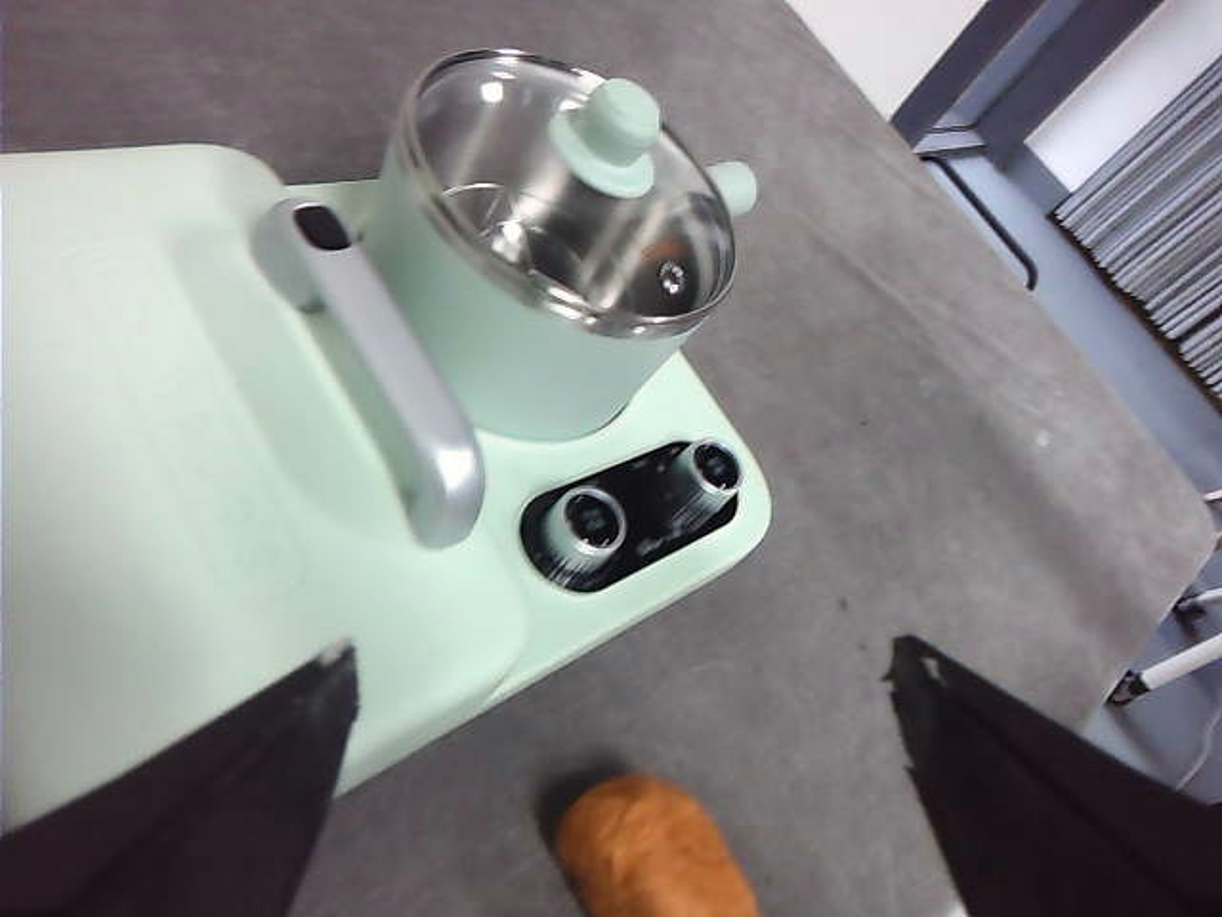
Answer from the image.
Query: So how far away from us is the knob @ (583, 524) in this picture? (Unit: centimetres) A rough figure will do. Answer in a sentence.
Result: The depth is 37 centimetres.
Query: Tell me how wide the knob @ (583, 524) is. (Unit: centimetres) A rough figure will do. Tell me briefly.
Result: 4 centimetres
